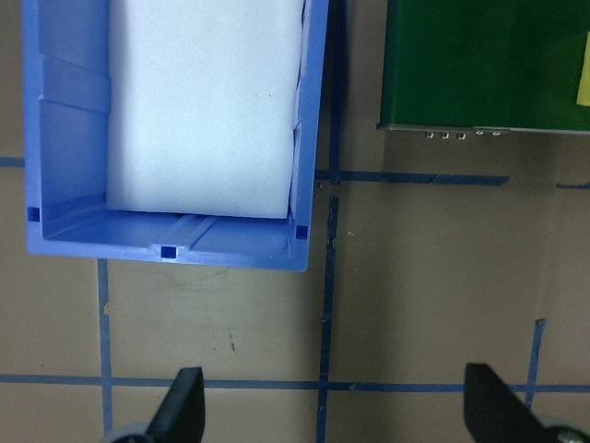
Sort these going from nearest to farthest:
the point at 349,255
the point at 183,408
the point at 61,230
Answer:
the point at 183,408, the point at 61,230, the point at 349,255

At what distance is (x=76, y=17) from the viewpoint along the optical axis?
0.325 meters

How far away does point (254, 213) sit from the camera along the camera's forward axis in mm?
409

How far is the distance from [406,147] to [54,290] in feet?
1.310

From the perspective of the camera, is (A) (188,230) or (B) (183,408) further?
(A) (188,230)

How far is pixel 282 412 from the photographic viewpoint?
19.11 inches

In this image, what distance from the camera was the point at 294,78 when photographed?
0.391m

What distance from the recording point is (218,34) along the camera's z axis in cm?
38.4

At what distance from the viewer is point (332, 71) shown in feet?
1.382

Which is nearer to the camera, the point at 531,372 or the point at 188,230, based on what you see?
the point at 188,230

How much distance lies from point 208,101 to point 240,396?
32.1 centimetres

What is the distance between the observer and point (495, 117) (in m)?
0.365

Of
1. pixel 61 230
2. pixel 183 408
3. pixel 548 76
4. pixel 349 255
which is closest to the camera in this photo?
pixel 183 408

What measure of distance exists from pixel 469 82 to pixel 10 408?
585 millimetres

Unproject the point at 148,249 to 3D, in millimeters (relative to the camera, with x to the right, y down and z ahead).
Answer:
(-108, 20, 308)

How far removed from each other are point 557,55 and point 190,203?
0.347 meters

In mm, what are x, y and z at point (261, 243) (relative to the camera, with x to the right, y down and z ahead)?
(-31, 17, 348)

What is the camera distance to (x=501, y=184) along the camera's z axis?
44.5 cm

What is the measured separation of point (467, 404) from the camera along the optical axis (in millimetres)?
138

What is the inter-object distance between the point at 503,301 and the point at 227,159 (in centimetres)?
33.3

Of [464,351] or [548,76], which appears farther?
[464,351]

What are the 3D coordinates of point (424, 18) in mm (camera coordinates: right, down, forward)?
(104, -168, 352)

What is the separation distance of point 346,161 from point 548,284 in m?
0.260
